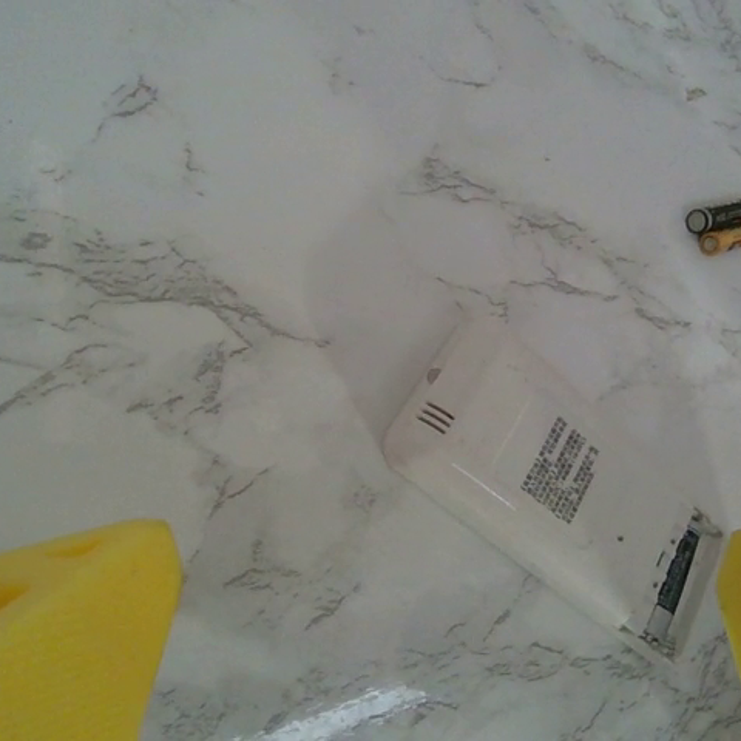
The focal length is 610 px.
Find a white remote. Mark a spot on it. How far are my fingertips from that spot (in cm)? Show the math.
Where the fingertips would meet: at (450, 556), depth ≈ 9.5 cm
White remote: at (524, 463), depth ≈ 17.3 cm
Forward = object depth - fingertip depth = 17.3 - 9.5 = 7.8 cm
Right of the fingertips ≈ 2.2 cm
Down from the fingertips ≈ -0.2 cm
Total distance = sqrt(forward^2 + right^2 + down^2) = sqrt(7.8^2 + 2.2^2 + (-0.2)^2) = 8.1 cm
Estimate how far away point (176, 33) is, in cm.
16.0
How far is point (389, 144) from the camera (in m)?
0.19
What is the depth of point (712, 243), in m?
0.25
